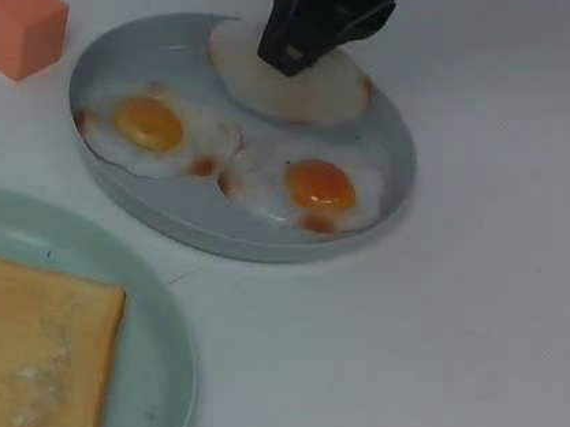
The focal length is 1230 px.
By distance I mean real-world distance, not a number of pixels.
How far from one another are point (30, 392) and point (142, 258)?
0.104 meters

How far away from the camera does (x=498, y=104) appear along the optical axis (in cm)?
76.6

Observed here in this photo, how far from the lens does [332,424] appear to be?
0.540 meters

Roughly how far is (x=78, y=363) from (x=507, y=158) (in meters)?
0.322

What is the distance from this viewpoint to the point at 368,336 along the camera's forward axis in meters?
0.588

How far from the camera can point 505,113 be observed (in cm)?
76.0

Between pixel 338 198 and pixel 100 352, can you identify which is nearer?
pixel 100 352

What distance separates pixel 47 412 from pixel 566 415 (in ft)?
0.809

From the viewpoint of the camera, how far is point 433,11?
0.826 meters

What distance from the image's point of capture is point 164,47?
0.702 metres

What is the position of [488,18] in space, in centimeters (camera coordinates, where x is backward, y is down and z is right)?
(-83.8, -12.4, 12.7)

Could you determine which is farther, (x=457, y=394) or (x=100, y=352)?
(x=457, y=394)

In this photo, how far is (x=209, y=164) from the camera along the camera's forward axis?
63.9 centimetres

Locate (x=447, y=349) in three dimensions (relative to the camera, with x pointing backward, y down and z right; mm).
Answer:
(-595, 64, 75)

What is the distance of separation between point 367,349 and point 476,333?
60 mm

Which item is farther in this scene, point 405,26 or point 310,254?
point 405,26

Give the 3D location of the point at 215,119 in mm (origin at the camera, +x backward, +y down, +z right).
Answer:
(-666, -50, -37)

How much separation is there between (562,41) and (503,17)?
1.56 inches

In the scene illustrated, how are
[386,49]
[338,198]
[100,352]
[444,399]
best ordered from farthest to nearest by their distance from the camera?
[386,49] > [338,198] > [444,399] > [100,352]

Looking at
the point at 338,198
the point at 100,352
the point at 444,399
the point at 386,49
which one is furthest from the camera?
the point at 386,49

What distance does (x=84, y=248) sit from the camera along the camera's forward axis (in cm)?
56.4

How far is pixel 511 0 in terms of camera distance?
86.4 cm

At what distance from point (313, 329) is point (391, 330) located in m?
0.039
